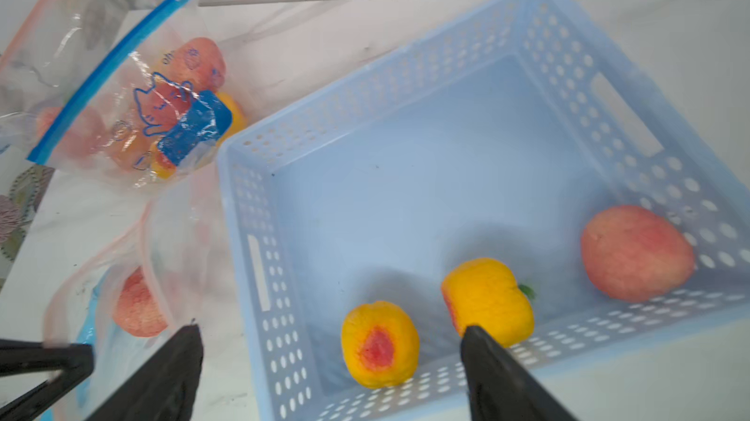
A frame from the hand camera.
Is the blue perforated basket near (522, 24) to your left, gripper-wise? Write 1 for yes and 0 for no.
0
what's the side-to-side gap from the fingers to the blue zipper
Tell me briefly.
Maybe 9.2 inches left.
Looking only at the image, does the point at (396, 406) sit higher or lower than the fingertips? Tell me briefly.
The point at (396, 406) is lower in the image.
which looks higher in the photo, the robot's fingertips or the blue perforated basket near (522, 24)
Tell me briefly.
The blue perforated basket near (522, 24) is higher in the photo.
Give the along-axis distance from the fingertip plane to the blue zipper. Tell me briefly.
Still 10.9 inches.
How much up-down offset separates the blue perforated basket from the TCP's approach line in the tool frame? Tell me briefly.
Shift 2.7 inches up to line up.
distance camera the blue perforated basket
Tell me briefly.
That's 11.5 inches.
